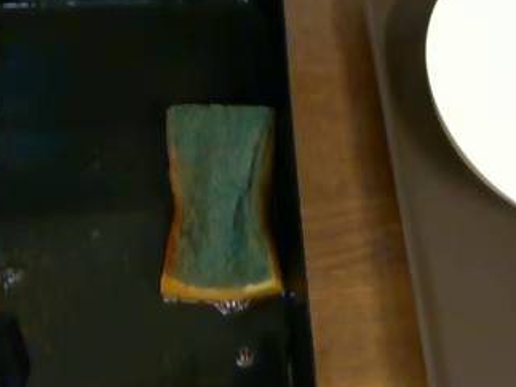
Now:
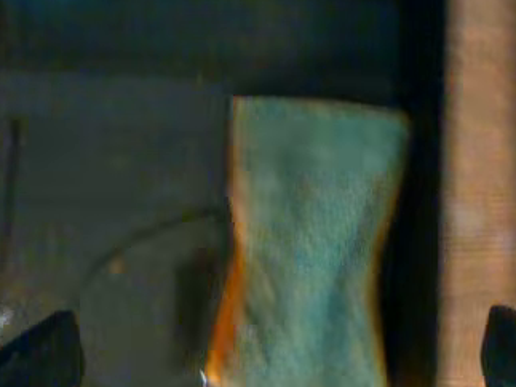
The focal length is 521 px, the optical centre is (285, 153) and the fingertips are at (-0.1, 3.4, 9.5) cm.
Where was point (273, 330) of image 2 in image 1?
[199, 239]
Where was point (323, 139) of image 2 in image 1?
[220, 121]
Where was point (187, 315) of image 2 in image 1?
[150, 262]
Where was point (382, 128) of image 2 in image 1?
[255, 112]
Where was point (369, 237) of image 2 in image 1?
[255, 178]
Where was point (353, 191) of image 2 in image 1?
[242, 150]
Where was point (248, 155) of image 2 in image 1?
[176, 138]
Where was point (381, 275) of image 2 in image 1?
[267, 205]
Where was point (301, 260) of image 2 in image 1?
[213, 194]
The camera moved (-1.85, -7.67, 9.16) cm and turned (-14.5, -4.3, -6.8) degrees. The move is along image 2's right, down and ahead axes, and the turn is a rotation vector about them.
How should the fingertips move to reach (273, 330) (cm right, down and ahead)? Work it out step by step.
In image 1: (199, 239)
Lens distortion: small
Without the rotation = (199, 239) rotated by (14.5, 4.3, 6.8) degrees = (238, 98)
Parallax in y = 98 - 330 = -232 px
Pixels from centre = 98 - 153 = -55 px
Depth = (focal length · move down - pixels from centre · move ahead) / parallax = (521 · (-7.67) - (-55) · 9.16) / (-232) = (-3996.07 - (-503.8)) / (-232) = -3492.27 / (-232) = 15.1 cm
Right of the camera = (x - centre x) · depth / focal length = (273 - 285) · 15.1 / 521 = -0.3 cm
Down from the camera = (y - centre y) · depth / focal length = (330 - 153) · 15.1 / 521 = 5.1 cm
Offset = (right, down, depth) - fingertips = (-0.3, 5.1, 15.1) - (-0.1, 3.4, 9.5) = (-0.2, 1.7, 5.6) cm
Between the fingers? no
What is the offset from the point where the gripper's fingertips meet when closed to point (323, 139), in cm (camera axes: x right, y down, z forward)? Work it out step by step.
In image 1: (220, 121)
Lens distortion: small
Without the rotation = (220, 121) rotated by (14.5, 4.3, 6.8) degrees = (270, -21)
Parallax in y = -21 - 139 = -160 px
Pixels from centre = -21 - 153 = -174 px
Depth = (focal length · move down - pixels from centre · move ahead) / parallax = (521 · (-7.67) - (-174) · 9.16) / (-160) = (-3996.07 - (-1593.84)) / (-160) = -2402.23 / (-160) = 15.0 cm
Right of the camera = (x - centre x) · depth / focal length = (323 - 285) · 15.0 / 521 = 1.1 cm
Down from the camera = (y - centre y) · depth / focal length = (139 - 153) · 15.0 / 521 = -0.4 cm
Offset = (right, down, depth) - fingertips = (1.1, -0.4, 15.0) - (-0.1, 3.4, 9.5) = (1.2, -3.8, 5.5) cm
Between the fingers? no
